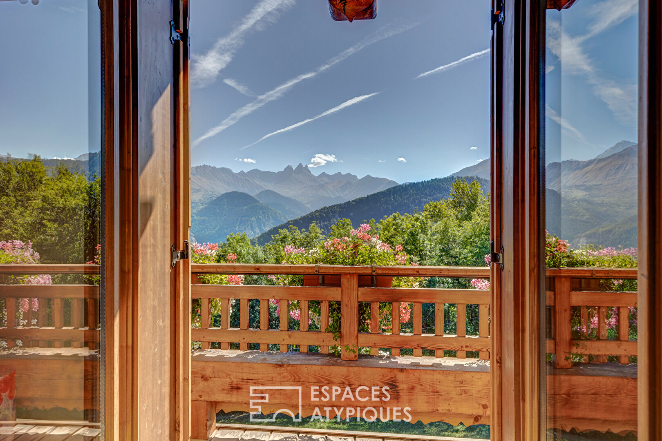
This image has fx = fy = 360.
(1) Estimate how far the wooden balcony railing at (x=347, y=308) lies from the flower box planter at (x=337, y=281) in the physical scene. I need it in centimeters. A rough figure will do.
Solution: 21 cm.
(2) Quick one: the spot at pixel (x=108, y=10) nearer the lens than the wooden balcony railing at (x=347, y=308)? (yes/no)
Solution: Yes.
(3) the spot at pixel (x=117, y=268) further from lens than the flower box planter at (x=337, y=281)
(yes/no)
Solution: No.
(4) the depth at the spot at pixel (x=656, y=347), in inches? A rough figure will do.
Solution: 38 in.
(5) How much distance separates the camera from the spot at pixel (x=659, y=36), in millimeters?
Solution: 951 mm.
